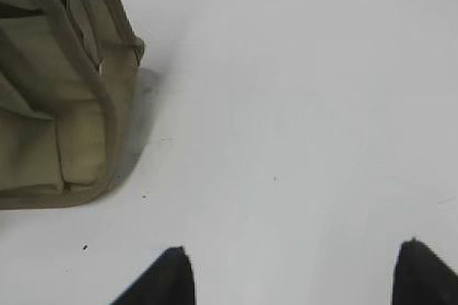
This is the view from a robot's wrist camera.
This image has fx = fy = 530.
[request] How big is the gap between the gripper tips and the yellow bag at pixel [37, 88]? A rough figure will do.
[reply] Around 30 cm, I'd say.
